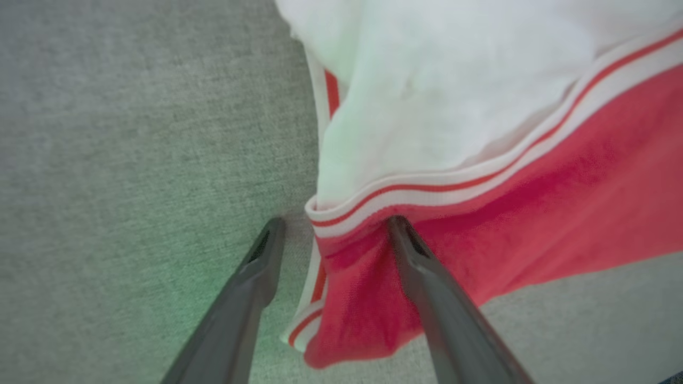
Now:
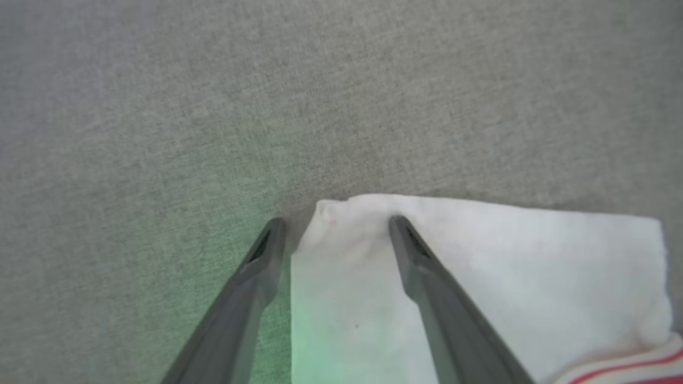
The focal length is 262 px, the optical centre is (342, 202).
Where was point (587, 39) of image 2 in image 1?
out of view
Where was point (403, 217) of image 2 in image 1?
moved
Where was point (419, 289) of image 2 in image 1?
on the gripper
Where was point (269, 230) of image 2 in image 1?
on the gripper
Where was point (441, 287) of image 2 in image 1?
on the gripper
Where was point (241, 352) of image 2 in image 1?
on the gripper
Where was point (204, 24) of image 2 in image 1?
out of view
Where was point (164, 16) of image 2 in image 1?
out of view
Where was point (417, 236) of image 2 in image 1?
on the gripper
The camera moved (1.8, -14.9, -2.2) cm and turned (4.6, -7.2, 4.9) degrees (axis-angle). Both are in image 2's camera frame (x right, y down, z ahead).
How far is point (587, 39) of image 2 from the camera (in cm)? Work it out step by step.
Same point in image 1: out of view, so can't triangulate
Estimated depth ≈ 10.3 cm
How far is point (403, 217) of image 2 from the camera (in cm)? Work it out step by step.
Same point in image 1: it moved, so can't triangulate
Estimated depth ≈ 10.0 cm
